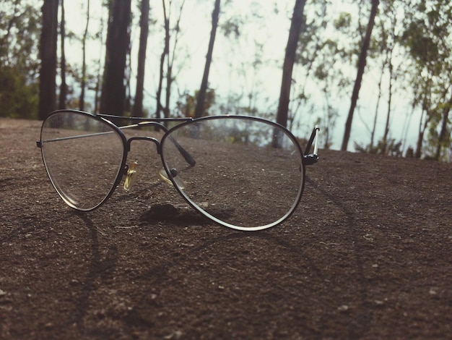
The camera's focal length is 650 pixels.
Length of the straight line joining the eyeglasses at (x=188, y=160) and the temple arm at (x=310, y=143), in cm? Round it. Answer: That's roughly 6 cm.
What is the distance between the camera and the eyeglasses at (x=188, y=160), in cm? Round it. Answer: Around 30 cm.
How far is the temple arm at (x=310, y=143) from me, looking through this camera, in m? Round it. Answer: Somewhere near 0.28 m.
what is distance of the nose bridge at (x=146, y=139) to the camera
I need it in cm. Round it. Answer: The depth is 28 cm.
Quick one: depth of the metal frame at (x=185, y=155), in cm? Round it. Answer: I'd say 30 cm.
